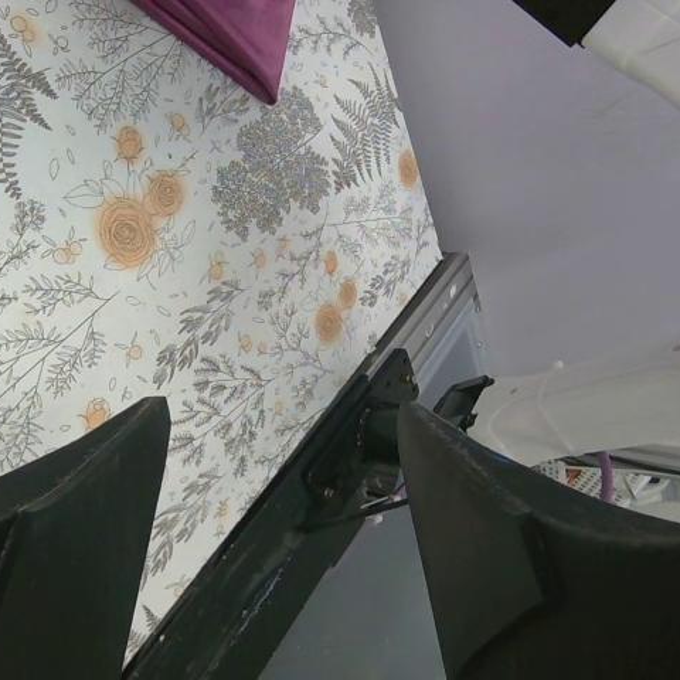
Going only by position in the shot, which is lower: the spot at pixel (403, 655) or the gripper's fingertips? The spot at pixel (403, 655).
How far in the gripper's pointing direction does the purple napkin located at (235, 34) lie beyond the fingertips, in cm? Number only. 33.2
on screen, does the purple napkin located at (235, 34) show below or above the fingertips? Above.
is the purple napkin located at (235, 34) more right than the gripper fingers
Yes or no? No.
